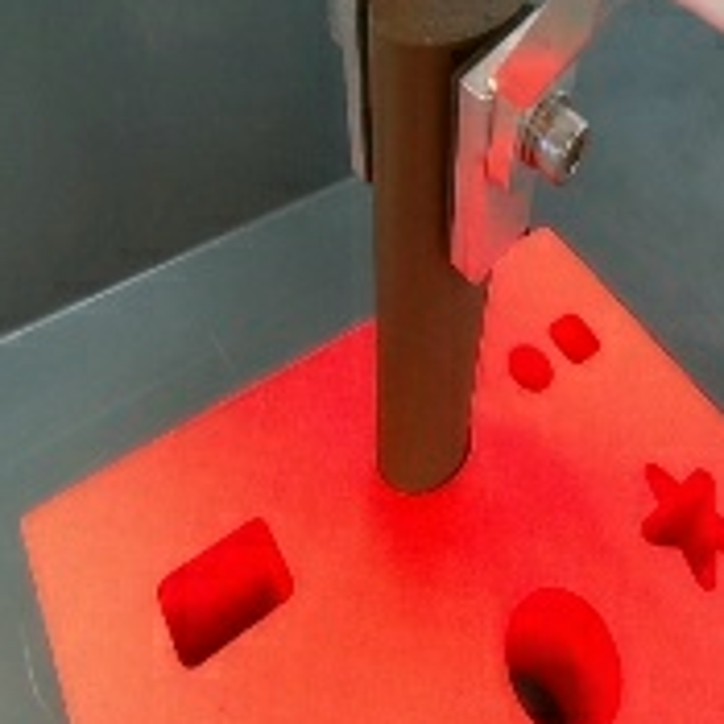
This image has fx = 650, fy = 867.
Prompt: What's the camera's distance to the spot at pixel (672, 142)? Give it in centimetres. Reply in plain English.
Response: The picture puts the spot at pixel (672, 142) at a depth of 31.8 cm.

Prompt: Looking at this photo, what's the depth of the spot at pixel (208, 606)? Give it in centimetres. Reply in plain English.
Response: The camera sees the spot at pixel (208, 606) at a depth of 21.4 cm.

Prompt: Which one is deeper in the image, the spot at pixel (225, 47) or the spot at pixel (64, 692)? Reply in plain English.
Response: Of the spot at pixel (64, 692) and the spot at pixel (225, 47), the one with the larger depth is the spot at pixel (225, 47).

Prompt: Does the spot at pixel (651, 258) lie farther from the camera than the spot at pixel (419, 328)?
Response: Yes

